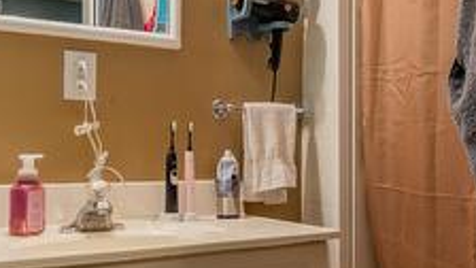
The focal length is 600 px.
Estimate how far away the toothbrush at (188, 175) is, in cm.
160.9
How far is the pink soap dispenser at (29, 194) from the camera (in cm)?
132.4
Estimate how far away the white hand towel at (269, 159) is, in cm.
173.1
